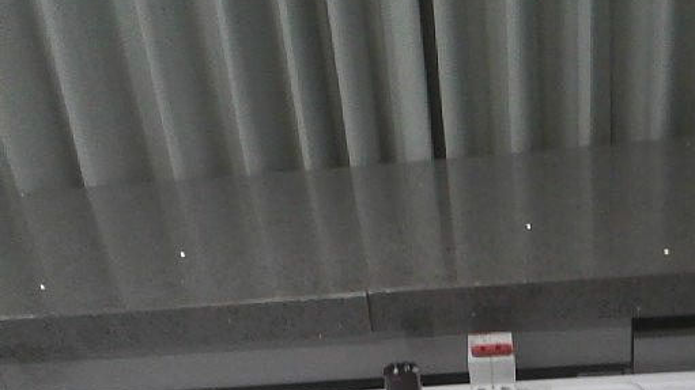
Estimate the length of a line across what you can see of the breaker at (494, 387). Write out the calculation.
Physical size: about 3.4 cm
Endpoints: (470, 389), (515, 386)
Apparent size = sqrt((515 - 470)^2 + (389 - 386)^2) = 45 px
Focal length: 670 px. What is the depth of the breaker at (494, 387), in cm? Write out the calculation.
Distance from the camera = focal length * physical size / apparent size = 670 * 3.4 / 45 = 50.6 cm
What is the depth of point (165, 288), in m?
0.642
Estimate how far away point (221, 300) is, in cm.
59.5
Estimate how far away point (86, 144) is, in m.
1.196
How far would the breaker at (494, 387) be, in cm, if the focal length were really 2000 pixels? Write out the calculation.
Distance from the camera = focal length * physical size / apparent size = 2000 * 3.4 / 45 = 151.1 cm
